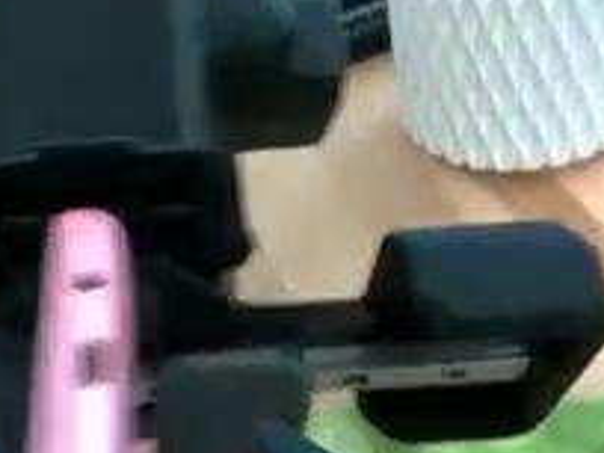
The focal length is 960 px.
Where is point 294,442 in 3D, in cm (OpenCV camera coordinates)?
(-0.1, 2.2, 9.9)

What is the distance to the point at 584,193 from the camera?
1.625 feet

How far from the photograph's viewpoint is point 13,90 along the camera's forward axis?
0.505 feet

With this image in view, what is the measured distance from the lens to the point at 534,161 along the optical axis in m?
0.51

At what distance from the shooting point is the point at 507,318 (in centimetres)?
18.8

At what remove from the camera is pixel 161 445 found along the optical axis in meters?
0.17

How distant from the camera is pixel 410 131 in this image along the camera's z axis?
1.761 feet

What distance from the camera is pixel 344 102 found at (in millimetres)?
578

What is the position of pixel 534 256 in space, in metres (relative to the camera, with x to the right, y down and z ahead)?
(0.041, 0.006, 0.196)

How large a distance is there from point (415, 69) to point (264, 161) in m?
0.10

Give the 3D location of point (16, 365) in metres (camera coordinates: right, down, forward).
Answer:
(-0.053, 0.026, 0.172)

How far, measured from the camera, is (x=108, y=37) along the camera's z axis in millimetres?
158

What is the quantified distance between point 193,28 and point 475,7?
1.071 ft

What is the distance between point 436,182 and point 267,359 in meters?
0.35

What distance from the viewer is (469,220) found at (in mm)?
494
